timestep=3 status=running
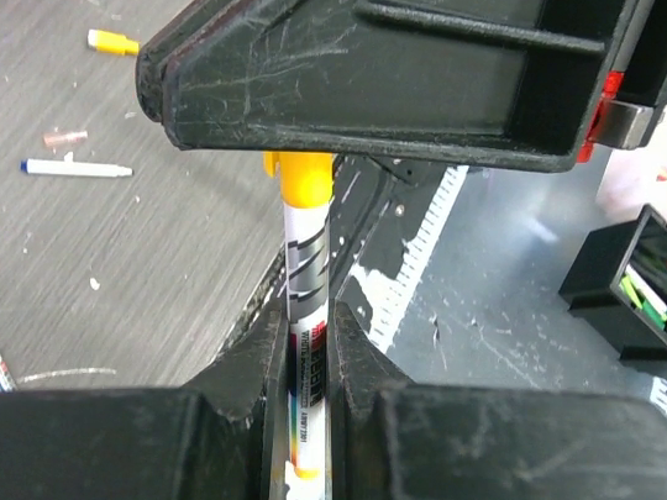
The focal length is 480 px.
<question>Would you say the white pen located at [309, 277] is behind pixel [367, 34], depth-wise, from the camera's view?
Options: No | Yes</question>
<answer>Yes</answer>
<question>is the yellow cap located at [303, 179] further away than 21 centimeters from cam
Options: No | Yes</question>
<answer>No</answer>
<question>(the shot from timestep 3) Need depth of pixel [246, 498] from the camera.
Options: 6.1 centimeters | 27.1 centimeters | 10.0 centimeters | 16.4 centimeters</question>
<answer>6.1 centimeters</answer>
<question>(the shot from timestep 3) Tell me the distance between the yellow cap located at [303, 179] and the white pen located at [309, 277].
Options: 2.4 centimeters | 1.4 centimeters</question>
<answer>2.4 centimeters</answer>
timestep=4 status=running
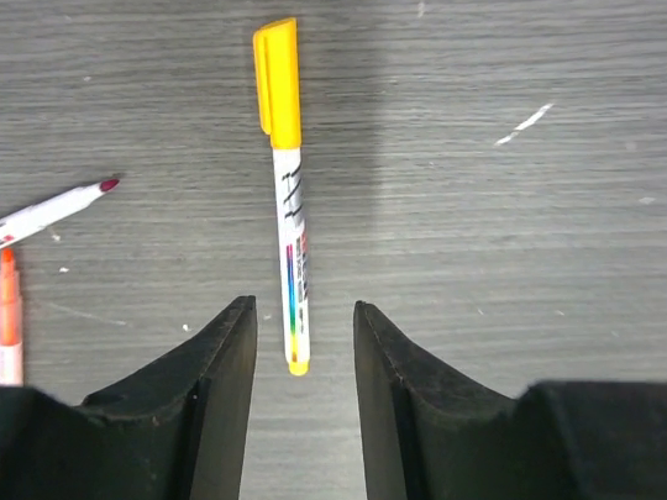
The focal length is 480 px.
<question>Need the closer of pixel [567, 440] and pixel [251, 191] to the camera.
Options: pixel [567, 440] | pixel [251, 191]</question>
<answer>pixel [567, 440]</answer>
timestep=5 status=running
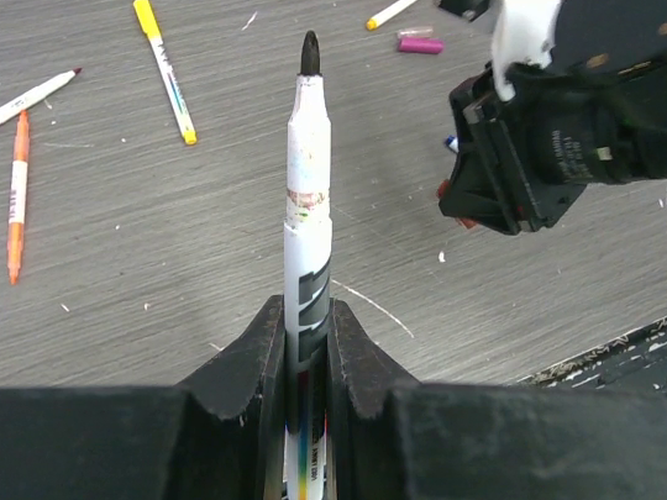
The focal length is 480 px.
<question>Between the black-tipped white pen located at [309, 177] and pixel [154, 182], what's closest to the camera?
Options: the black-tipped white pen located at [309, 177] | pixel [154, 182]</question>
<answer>the black-tipped white pen located at [309, 177]</answer>
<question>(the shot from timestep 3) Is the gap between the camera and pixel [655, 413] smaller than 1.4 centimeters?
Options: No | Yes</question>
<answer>No</answer>
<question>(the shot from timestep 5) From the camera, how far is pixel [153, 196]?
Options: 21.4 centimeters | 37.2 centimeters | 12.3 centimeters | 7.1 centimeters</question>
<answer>37.2 centimeters</answer>
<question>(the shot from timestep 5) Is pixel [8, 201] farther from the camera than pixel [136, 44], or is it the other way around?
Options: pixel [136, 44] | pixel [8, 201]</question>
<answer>pixel [136, 44]</answer>
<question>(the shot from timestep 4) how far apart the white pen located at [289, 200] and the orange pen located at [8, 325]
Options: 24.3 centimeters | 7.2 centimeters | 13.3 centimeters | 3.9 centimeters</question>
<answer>13.3 centimeters</answer>
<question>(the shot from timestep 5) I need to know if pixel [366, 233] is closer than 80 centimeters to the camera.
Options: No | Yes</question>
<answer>Yes</answer>
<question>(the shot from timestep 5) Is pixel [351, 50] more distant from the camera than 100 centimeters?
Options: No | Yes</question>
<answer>No</answer>
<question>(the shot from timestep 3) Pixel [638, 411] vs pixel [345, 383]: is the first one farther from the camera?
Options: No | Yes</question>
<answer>No</answer>
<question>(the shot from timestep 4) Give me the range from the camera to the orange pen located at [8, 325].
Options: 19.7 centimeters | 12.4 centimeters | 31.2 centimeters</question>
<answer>19.7 centimeters</answer>
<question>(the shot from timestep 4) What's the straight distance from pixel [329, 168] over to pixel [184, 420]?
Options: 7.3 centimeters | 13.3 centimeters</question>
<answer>13.3 centimeters</answer>
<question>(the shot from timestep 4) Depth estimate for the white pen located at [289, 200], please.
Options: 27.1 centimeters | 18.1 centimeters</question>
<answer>18.1 centimeters</answer>
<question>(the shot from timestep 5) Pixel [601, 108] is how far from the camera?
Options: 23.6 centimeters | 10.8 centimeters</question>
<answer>23.6 centimeters</answer>
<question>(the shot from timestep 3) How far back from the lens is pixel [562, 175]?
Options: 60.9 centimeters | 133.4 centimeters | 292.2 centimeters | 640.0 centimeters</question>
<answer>60.9 centimeters</answer>
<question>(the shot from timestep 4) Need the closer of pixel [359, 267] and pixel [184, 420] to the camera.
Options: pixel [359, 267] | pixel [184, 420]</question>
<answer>pixel [184, 420]</answer>
